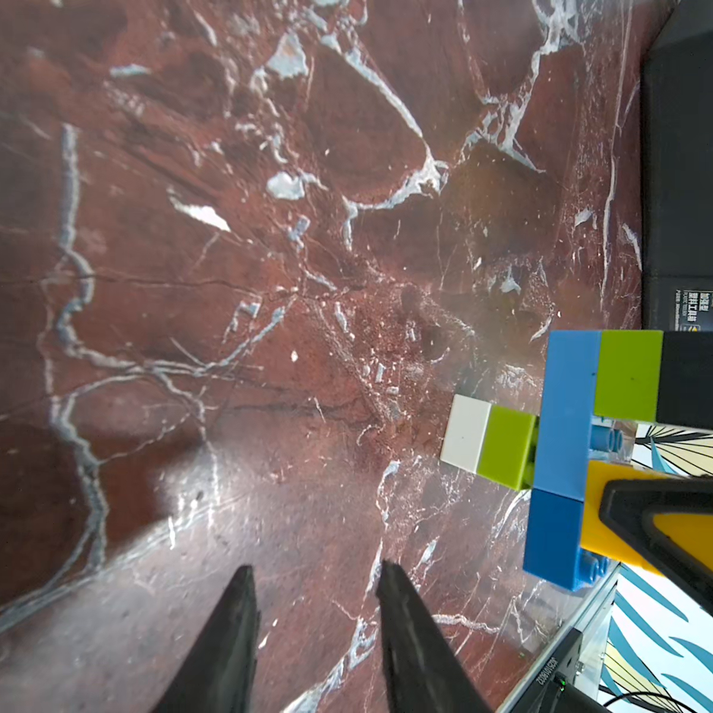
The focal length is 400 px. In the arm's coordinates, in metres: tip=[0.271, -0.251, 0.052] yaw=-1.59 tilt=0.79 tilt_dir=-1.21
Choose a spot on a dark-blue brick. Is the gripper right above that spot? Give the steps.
Dark-blue brick: at (551, 538)
Going straight down, the gripper lands at: (234, 513)
Offset right in the image ≈ 0.110 m
Offset up in the image ≈ -0.032 m
Image right, in the arm's axes = (cos(yaw), sin(yaw)) = (cos(-1.59), sin(-1.59)) = (-0.019, -1.000)
Image up, in the arm's axes = (-sin(yaw), cos(yaw)) = (1.000, -0.019)
Move = offset right × image right + offset up × image up = 0.110 × (-0.019, -1.000) + (-0.032) × (1.000, -0.019) = (-0.034, -0.109) m
Goal = tip + move = (0.271, -0.251) + (-0.034, -0.109) = (0.237, -0.360) m
Distance to move = √((-0.034)² + (-0.109)²) = 0.114 m
Lined up (within 0.02 m)? 0.114 ≥ 0.02, so no
